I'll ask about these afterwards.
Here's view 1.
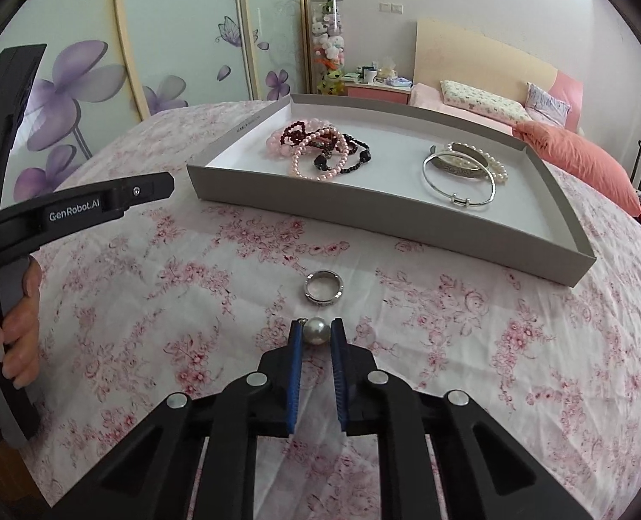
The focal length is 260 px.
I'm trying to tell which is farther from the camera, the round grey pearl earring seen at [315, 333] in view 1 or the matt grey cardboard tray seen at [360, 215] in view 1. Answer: the matt grey cardboard tray
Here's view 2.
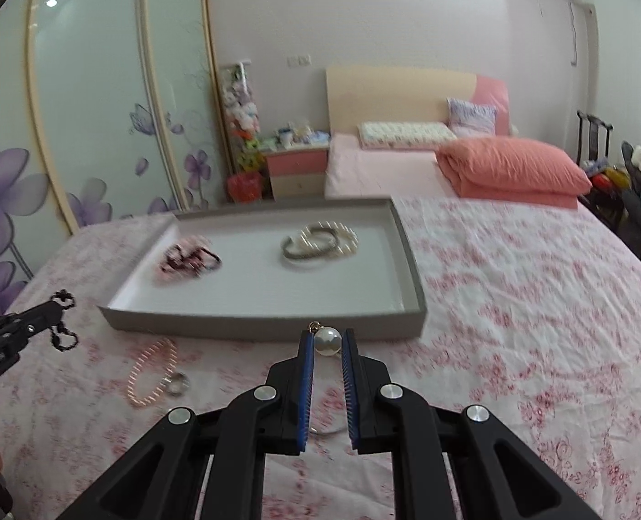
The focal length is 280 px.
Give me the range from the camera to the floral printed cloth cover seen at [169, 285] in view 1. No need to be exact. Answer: 0.15 meters
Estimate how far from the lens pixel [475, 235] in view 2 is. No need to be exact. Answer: 0.33 meters
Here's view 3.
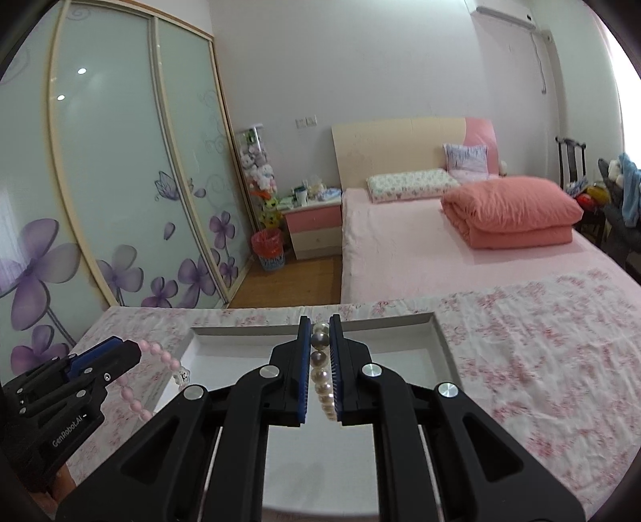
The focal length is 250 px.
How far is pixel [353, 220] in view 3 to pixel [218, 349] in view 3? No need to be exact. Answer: 1.24 meters
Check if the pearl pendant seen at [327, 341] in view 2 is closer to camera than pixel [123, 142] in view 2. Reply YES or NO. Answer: YES
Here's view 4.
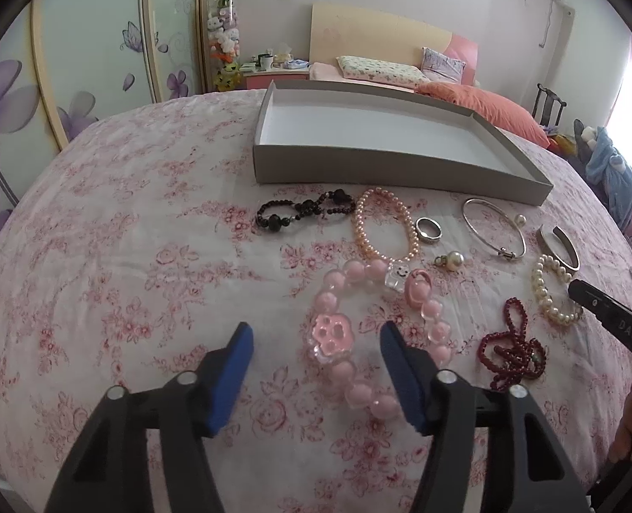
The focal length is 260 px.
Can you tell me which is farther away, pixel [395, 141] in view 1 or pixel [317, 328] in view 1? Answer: pixel [395, 141] in view 1
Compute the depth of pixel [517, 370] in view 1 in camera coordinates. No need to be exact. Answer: 0.10 meters
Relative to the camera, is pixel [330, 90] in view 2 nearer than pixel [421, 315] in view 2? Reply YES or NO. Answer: NO
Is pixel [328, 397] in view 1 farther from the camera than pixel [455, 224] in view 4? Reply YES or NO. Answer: NO
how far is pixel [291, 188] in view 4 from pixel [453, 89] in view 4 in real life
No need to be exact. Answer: 1.31 meters
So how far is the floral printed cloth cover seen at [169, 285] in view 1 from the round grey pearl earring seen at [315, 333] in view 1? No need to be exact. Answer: 0.10 meters
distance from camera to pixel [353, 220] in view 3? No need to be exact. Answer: 1.44 meters
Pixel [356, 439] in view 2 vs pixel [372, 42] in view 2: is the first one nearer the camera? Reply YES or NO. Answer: YES
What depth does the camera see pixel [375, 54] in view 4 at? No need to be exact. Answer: 1.57 meters
